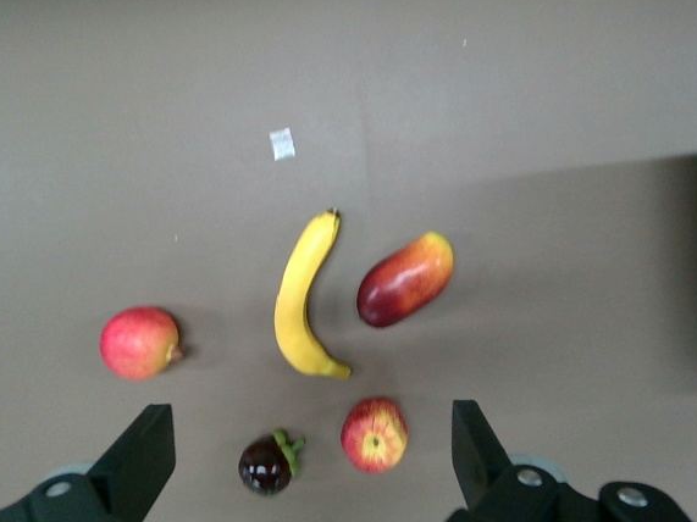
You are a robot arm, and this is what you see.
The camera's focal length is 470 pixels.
[request] If someone wants to set a spoon beside the apple on the side opposite the gripper, which side, right or left, in the camera's view should they use? Return JSON.
[reply] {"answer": "right"}
[request] Which of the small pale tag located at (x=280, y=144) or the apple would a wiper moving downward from the image's top border reach sooner? Return JSON.
[reply] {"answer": "the small pale tag"}
